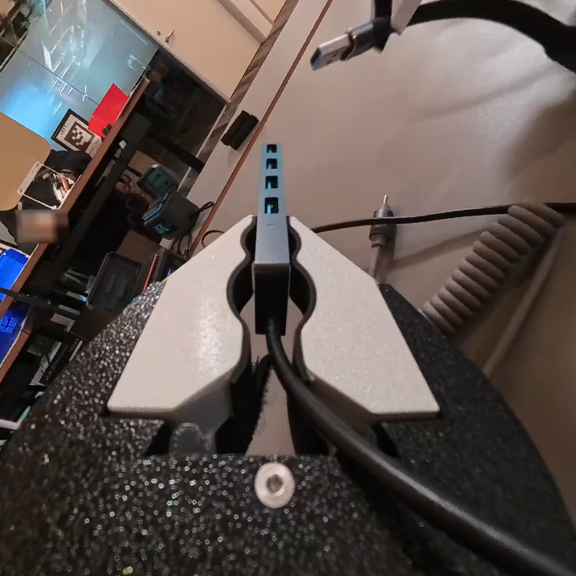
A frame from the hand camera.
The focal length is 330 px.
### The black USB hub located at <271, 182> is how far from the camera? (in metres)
0.140 m

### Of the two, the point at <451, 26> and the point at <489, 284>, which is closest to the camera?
the point at <489, 284>

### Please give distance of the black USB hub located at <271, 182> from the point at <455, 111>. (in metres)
0.144 m

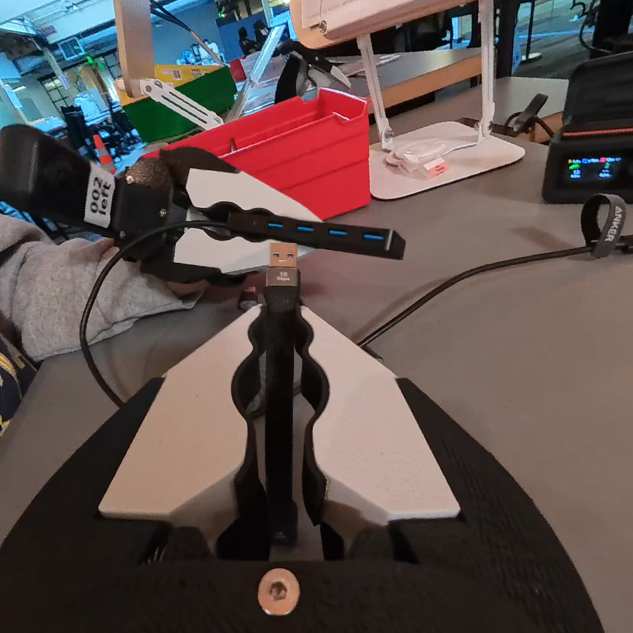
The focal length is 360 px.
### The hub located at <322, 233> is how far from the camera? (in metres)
0.202 m

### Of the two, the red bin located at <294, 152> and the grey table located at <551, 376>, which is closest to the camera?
the grey table

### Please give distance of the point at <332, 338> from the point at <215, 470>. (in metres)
0.056 m

